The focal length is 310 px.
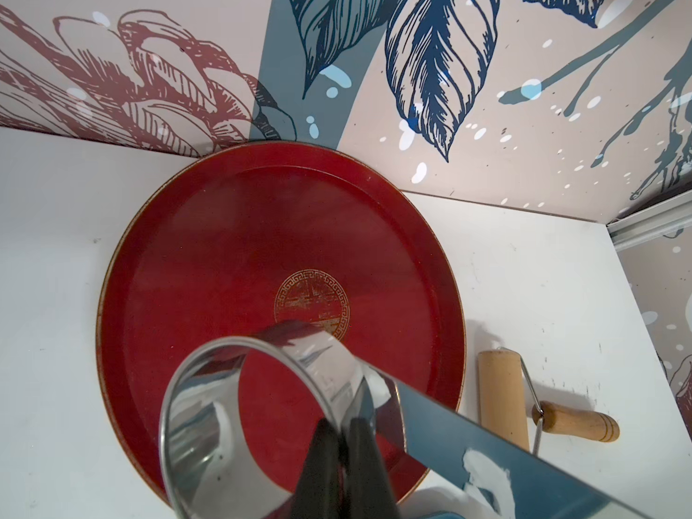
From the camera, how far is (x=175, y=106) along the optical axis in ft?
0.844

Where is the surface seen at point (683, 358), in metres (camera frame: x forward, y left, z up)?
(0.507, -0.545, -0.149)

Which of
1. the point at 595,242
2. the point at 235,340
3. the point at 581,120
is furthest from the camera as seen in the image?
the point at 595,242

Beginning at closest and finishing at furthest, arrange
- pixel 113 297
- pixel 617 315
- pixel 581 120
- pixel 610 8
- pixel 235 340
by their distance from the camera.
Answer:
pixel 235 340 → pixel 113 297 → pixel 610 8 → pixel 581 120 → pixel 617 315

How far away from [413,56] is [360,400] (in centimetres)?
25.5

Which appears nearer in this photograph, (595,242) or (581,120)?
(581,120)

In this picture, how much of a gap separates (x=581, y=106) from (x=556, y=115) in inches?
0.99

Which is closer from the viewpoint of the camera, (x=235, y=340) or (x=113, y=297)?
(x=235, y=340)

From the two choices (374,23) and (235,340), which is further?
(374,23)

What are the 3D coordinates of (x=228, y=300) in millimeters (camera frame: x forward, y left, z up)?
(259, 96, -31)

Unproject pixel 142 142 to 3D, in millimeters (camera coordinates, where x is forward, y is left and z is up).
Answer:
(277, 179, 96)

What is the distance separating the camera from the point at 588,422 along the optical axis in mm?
337

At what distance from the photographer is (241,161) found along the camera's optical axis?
11.45 inches

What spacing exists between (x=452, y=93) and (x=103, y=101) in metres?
0.294

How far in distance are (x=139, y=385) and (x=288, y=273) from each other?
0.431 feet

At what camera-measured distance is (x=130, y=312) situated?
0.230m

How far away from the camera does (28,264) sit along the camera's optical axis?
0.219 metres

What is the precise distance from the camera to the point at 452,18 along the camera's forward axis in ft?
0.757

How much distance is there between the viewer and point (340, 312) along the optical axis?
0.965ft

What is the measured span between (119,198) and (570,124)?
462 mm

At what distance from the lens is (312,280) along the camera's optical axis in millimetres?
293

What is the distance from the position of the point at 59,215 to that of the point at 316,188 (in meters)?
0.207

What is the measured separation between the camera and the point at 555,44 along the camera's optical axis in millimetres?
262
